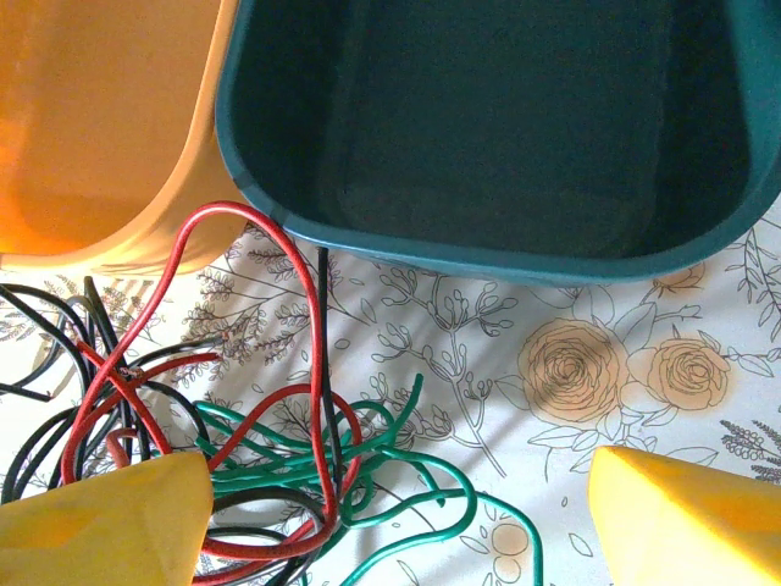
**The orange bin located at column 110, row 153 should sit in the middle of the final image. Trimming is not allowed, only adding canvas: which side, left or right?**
left

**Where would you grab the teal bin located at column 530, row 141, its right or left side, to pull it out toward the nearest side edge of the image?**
right

